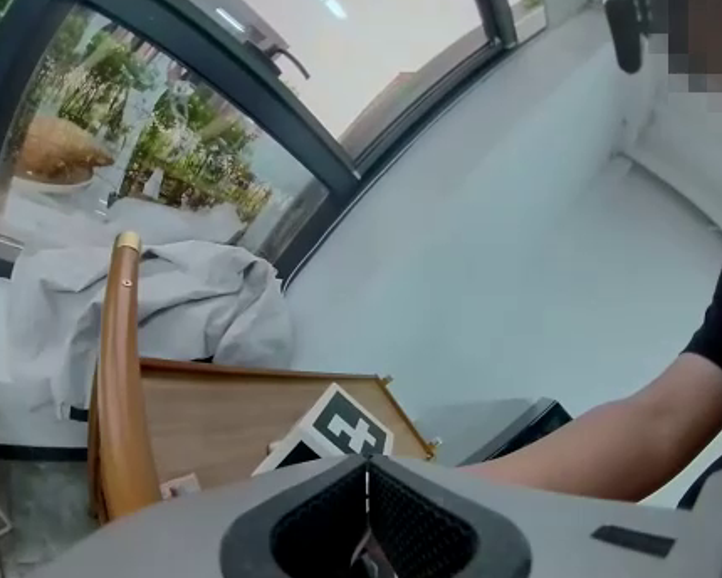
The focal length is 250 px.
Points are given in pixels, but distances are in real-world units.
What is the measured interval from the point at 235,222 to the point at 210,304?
468mm

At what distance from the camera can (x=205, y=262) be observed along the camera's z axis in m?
0.614

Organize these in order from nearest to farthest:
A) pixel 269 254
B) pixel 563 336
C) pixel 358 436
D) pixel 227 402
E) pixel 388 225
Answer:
pixel 358 436
pixel 227 402
pixel 388 225
pixel 269 254
pixel 563 336

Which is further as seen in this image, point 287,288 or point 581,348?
point 581,348

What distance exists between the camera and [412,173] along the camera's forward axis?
745mm

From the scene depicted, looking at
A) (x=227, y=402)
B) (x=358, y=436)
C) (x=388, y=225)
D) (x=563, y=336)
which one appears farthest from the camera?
(x=563, y=336)

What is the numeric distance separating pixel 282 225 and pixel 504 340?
1257mm

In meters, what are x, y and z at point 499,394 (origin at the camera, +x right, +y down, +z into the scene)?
(0.788, 0.569, 1.238)

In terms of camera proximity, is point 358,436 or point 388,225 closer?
point 358,436

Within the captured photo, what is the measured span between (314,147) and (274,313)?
452 mm

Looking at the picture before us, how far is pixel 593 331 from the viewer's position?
3.590ft

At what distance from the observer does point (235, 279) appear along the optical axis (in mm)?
638

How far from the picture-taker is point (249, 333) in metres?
0.546

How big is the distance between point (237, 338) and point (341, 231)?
1.490 feet

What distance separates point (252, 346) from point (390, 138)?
28.11 inches

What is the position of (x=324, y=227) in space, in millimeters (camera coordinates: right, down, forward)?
(-114, -197, 811)

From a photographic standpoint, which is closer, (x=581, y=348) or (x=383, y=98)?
(x=383, y=98)

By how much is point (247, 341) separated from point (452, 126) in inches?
33.37

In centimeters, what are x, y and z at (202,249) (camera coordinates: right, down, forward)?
(-42.5, -11.8, 62.7)

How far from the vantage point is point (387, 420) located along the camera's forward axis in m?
0.575

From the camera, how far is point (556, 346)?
1166 mm

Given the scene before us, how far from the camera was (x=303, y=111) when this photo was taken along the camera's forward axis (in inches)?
22.44

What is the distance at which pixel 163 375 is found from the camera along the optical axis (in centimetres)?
25.6
